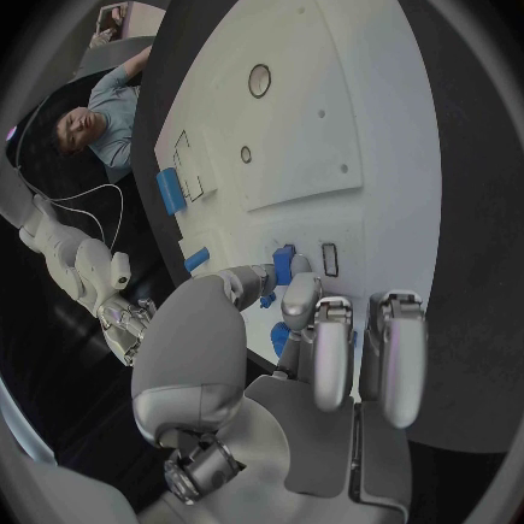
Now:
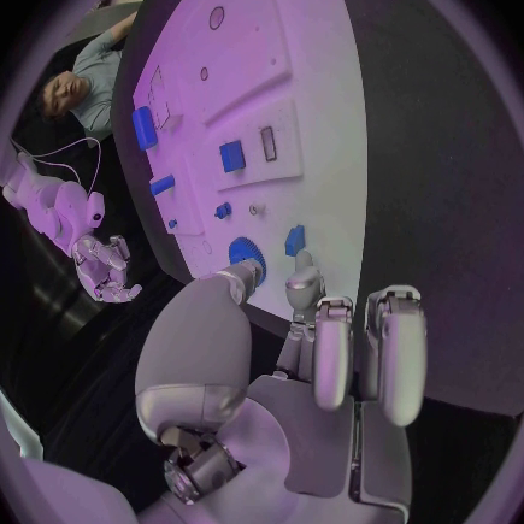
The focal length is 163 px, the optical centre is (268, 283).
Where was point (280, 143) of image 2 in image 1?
[342, 264]
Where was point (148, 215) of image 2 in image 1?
[175, 264]
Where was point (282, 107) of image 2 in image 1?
[350, 227]
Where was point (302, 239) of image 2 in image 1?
[353, 344]
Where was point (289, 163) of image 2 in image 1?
[351, 284]
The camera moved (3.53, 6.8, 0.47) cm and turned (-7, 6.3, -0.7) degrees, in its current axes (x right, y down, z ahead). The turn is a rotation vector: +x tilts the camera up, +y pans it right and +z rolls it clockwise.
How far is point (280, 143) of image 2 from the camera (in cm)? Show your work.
Match in image 1: (342, 264)
Lens distortion: too large to triangulate
Depth by eye ≈ 11.8 cm
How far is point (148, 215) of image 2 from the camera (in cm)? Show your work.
Match in image 1: (175, 264)
Lens distortion: too large to triangulate
Depth by eye ≈ 41.5 cm
